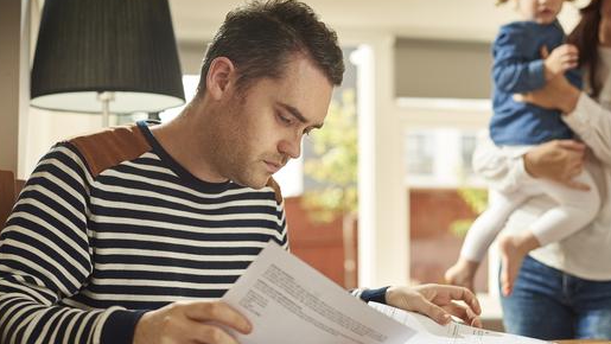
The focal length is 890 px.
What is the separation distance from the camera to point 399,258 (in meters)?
6.48

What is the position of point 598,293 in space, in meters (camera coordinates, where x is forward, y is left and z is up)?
(1.99, -0.66, -0.27)

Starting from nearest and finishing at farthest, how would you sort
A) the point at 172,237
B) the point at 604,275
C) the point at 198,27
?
the point at 172,237 → the point at 604,275 → the point at 198,27

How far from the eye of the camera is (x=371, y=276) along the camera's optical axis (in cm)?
645

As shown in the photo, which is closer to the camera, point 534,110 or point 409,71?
point 534,110

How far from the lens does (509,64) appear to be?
231 centimetres

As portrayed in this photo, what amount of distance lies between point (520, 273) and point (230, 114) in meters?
1.11

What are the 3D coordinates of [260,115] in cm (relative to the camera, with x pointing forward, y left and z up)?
(122, 6, 8)

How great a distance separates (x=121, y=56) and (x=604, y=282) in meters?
1.29

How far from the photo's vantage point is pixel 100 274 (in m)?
1.16

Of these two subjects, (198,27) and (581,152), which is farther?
(198,27)

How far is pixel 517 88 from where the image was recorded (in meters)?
2.24

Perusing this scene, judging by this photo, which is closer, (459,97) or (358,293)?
(358,293)

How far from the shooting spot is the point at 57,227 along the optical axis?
1.06 metres

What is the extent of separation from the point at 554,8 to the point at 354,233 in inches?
243

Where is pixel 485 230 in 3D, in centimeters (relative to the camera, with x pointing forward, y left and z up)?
(237, -48, -16)

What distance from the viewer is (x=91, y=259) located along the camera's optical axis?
3.80 ft

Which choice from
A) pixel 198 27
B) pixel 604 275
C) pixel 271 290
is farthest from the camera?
pixel 198 27

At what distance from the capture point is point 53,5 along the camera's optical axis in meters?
2.29

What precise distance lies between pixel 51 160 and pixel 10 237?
0.44 ft

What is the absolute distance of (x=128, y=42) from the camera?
7.50 feet

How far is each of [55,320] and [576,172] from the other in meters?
1.56

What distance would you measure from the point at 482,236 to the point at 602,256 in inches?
16.2
